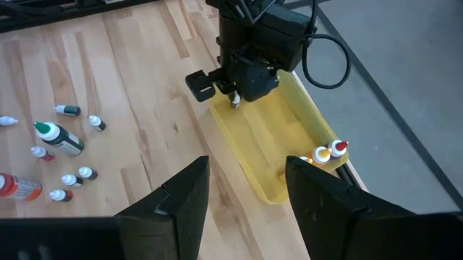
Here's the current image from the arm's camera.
In the picture, is moving to the white cap located at [56, 194] from the centre a move towards or away from the right edge?
(A) away from (B) towards
Answer: (A)
Does the white cap located at [56, 194] come after or before the image centre in a left-to-right scan?
(A) after (B) before
Answer: (B)
